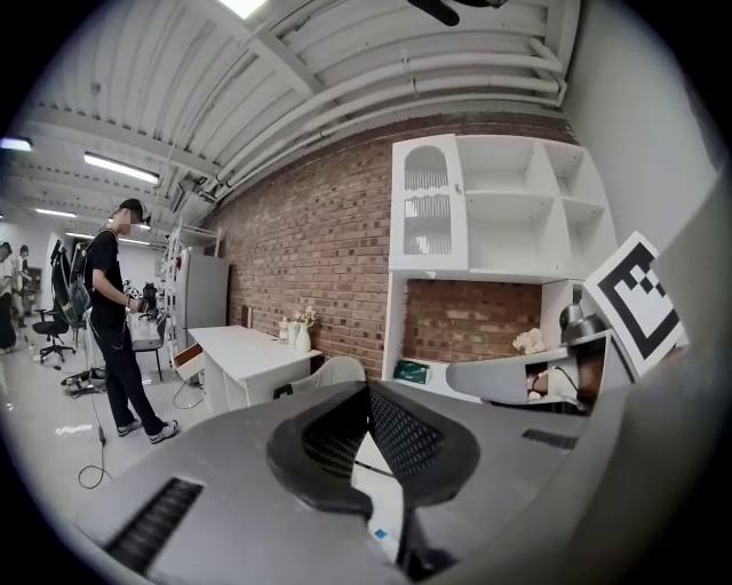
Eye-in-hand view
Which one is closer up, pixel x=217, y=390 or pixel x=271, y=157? Pixel x=217, y=390.
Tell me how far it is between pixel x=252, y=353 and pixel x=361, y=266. About 36.3 inches.
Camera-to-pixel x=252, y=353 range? About 38.3 inches.
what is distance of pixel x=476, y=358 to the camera About 31.4 inches.
